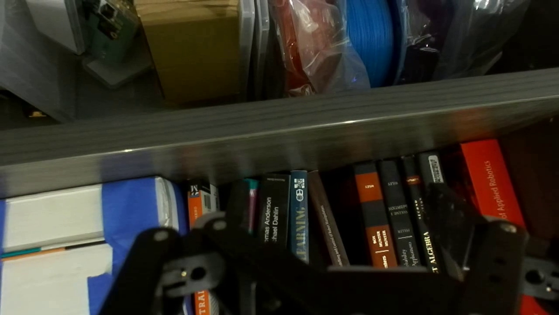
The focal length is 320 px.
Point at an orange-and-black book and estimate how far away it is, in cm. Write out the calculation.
Location: (371, 210)
Edge pixels: (363, 218), (385, 213)
Apparent span = √((385 - 363)² + (218 - 213)²) = 23 px
Actual span ≈ 2.8 cm
Distance from the camera = focal length × actual span / apparent span = 320 × 2.8 / 23 = 39.0 cm
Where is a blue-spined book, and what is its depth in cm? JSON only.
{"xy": [300, 210], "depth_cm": 37.6}
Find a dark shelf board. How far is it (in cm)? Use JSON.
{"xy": [279, 122], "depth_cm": 22.2}
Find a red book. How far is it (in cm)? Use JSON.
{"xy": [493, 179], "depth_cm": 37.8}
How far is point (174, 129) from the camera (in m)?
0.21
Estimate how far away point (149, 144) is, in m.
0.21
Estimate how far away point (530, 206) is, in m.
0.36
